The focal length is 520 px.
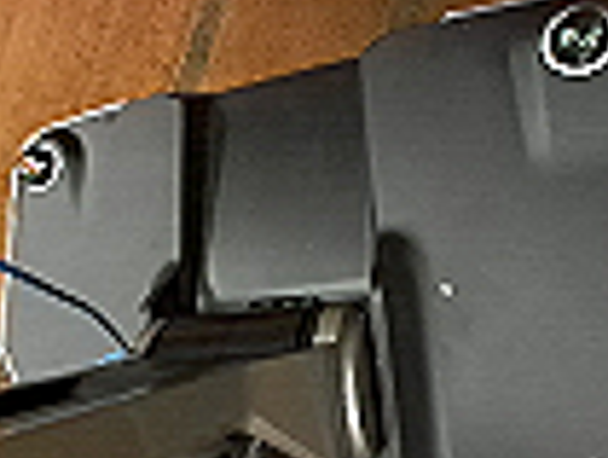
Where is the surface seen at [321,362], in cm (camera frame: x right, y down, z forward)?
(1.2, 8.5, 33.2)

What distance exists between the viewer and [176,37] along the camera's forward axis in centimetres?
88.5

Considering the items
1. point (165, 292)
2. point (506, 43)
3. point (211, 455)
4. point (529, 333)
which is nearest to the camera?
point (211, 455)

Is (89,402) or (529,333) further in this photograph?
(529,333)

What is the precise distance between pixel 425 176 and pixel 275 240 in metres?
0.16

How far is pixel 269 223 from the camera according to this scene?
1.684 ft

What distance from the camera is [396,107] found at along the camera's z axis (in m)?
0.45

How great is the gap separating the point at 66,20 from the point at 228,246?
2.302ft

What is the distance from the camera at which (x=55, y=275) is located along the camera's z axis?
0.56 meters

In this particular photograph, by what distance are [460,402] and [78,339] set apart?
1.216ft

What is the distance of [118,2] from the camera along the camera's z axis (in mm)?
941

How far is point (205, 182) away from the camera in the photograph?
547 mm

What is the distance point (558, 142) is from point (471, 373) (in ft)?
0.63

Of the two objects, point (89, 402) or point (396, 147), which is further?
point (396, 147)

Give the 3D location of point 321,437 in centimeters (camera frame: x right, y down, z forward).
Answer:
(1.1, 13.1, 32.3)

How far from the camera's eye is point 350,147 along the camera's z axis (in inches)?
19.65

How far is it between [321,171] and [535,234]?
8.14 inches

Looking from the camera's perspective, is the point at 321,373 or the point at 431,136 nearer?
the point at 321,373

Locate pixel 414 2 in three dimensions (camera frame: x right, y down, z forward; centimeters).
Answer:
(15.7, -32.0, 74.0)

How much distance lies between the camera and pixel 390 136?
0.45 metres

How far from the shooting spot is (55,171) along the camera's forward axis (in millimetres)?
584

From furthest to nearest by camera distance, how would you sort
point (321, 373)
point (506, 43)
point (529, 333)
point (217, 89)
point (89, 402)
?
point (217, 89), point (506, 43), point (529, 333), point (321, 373), point (89, 402)

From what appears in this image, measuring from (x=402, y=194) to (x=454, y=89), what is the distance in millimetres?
98
